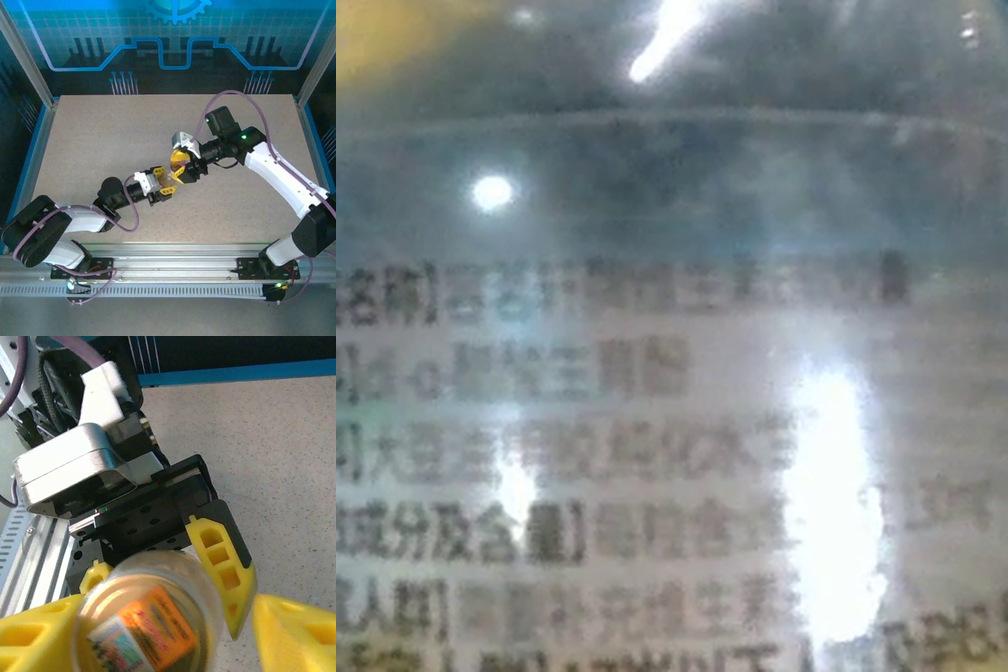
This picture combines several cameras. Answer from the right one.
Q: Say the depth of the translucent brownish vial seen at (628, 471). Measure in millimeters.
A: That's 47 mm.
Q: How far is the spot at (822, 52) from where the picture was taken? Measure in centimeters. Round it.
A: The camera is 5 cm from the spot at (822, 52).
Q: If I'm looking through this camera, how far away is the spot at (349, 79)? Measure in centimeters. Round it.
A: Roughly 5 cm from the viewpoint.
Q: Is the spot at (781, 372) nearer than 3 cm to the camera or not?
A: nope
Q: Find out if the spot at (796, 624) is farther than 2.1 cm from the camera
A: yep
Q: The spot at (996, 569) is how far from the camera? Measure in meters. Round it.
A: Close to 0.05 m.
